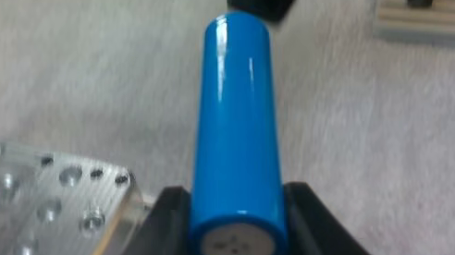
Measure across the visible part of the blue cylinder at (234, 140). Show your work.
Real size ≈ 1.3 cm
Endpoints: (198, 140), (276, 140)
Size in the image = 276 - 198 = 78 px
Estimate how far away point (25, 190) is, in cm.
42.2
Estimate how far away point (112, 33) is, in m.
0.623
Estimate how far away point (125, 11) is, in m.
0.650
